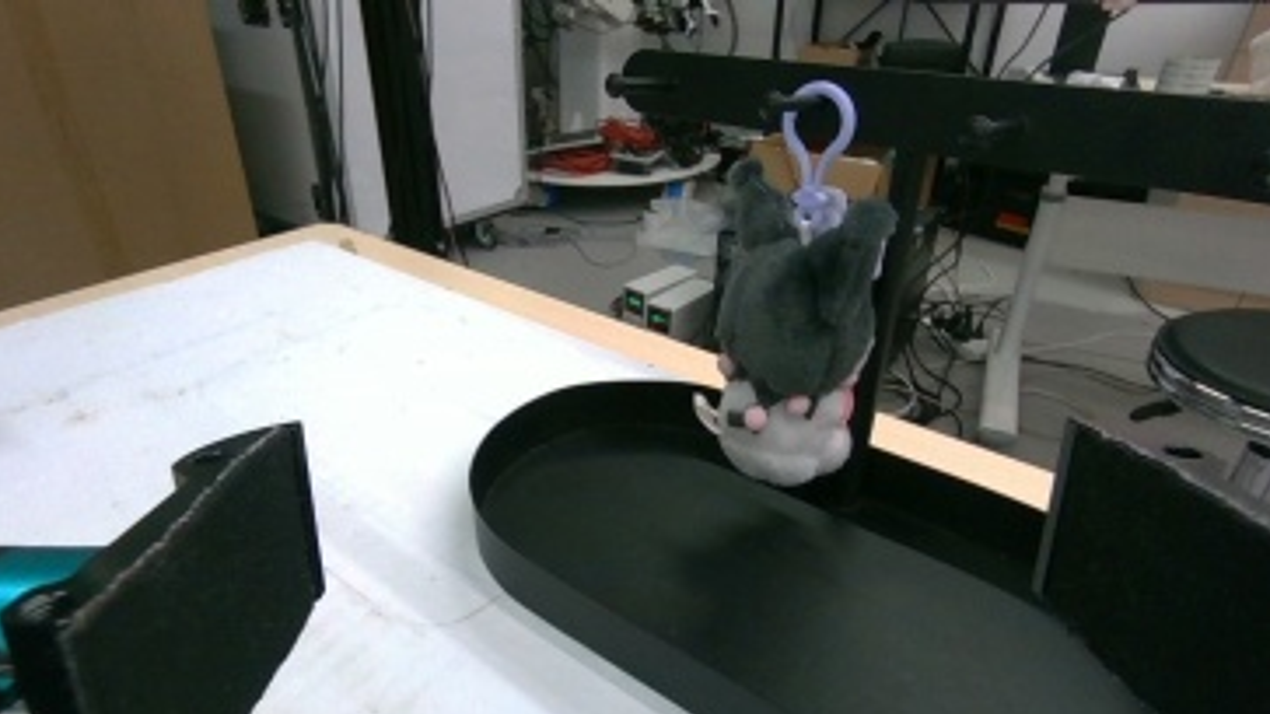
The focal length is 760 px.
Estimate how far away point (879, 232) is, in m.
0.26
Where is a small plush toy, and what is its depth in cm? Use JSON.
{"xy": [799, 288], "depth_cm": 27.8}
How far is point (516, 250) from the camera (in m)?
2.60
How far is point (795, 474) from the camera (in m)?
0.31
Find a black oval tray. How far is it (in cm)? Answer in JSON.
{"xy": [890, 677], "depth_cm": 28.0}
